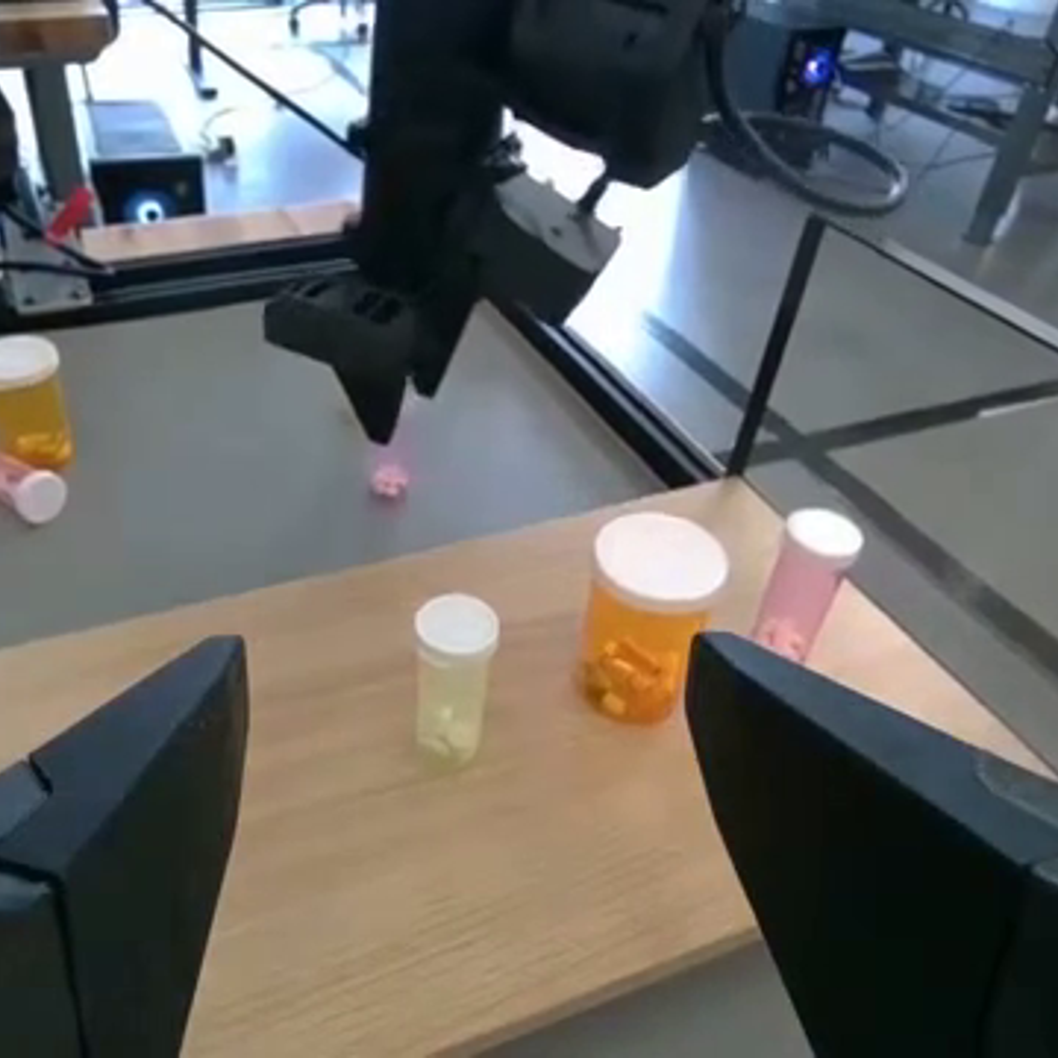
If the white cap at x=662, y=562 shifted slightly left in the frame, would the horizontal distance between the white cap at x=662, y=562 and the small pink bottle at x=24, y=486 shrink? yes
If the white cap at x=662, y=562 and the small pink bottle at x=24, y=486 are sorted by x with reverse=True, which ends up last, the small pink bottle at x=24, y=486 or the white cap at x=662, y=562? the small pink bottle
